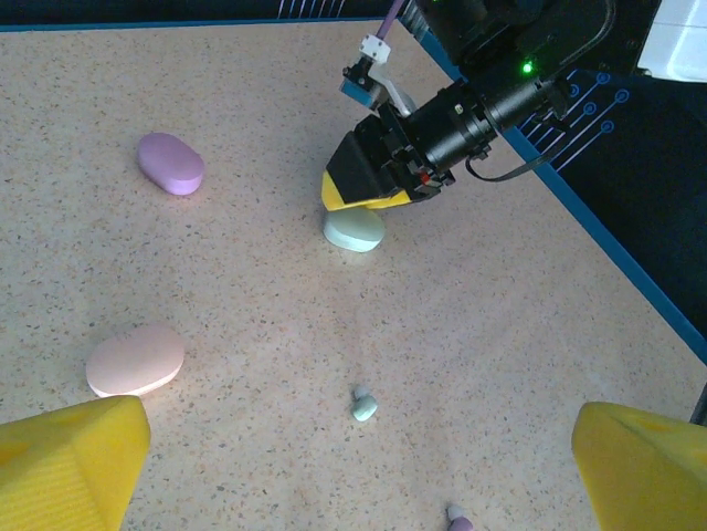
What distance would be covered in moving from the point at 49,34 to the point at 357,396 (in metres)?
0.448

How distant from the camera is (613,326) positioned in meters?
0.527

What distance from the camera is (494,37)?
1.032ft

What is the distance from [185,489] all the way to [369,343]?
7.03 inches

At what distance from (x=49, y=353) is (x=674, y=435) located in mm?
331

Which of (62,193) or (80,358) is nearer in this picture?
(80,358)

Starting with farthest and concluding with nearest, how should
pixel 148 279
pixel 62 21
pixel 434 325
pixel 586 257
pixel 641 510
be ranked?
pixel 586 257 > pixel 62 21 > pixel 434 325 > pixel 148 279 > pixel 641 510

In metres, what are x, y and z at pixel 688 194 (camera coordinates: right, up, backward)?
(0.446, 0.094, -0.565)

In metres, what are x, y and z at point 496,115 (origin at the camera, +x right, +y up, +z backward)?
(0.108, 0.112, -0.322)

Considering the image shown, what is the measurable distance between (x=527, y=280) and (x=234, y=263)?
1.108 ft

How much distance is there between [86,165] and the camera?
359 millimetres

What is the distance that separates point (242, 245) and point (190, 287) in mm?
61

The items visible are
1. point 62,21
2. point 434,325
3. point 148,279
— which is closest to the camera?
point 148,279

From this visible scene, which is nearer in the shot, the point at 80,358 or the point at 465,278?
the point at 80,358

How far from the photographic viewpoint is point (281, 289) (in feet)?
1.223

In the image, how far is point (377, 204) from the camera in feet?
1.358

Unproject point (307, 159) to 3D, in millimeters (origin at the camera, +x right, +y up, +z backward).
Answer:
(-50, 113, -466)

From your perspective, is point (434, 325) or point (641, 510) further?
point (434, 325)

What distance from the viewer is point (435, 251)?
47.1cm

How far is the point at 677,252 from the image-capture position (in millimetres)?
597

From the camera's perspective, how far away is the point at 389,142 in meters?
0.333

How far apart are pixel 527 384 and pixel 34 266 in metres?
0.436

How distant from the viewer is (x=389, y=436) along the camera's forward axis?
34.4cm
